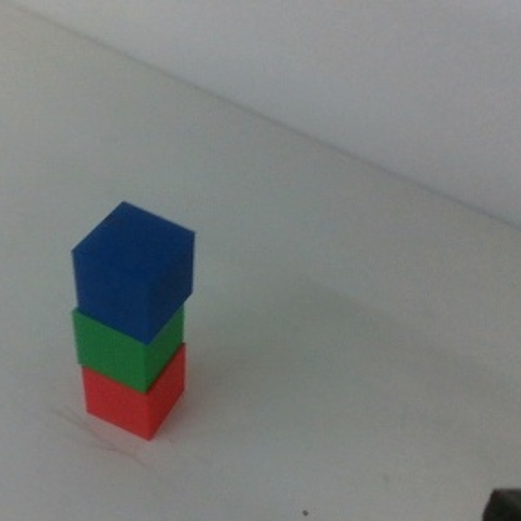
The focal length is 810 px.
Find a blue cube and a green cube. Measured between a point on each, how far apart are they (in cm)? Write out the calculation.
Blue cube: pixel (136, 253), depth ≈ 45.4 cm
Green cube: pixel (114, 354), depth ≈ 49.2 cm
Gap across the image ≈ 6.0 cm
Depth gap = 49.2 - 45.4 = 3.8 cm
Distance = √(gap across the image² + depth gap²) = √(6.0² + 3.8²) = 7.1 cm
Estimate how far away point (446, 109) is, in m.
0.675
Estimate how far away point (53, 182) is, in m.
0.723
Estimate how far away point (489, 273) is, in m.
0.671
